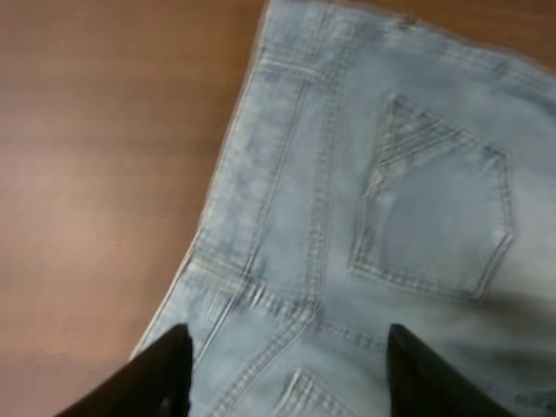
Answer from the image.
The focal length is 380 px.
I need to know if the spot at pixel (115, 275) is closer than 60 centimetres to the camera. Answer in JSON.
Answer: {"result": true}
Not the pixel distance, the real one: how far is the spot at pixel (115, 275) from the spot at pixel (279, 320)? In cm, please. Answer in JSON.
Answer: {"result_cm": 11.4}
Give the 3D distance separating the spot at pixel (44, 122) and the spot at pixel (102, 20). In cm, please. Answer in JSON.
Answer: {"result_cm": 8.0}
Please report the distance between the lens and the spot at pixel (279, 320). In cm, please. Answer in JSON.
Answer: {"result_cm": 25.8}
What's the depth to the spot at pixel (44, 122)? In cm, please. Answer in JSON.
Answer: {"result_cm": 25.4}
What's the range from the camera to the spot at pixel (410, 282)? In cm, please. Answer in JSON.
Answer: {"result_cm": 26.8}
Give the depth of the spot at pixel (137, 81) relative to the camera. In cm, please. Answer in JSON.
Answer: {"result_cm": 26.1}
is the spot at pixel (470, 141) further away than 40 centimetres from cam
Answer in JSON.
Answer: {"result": false}
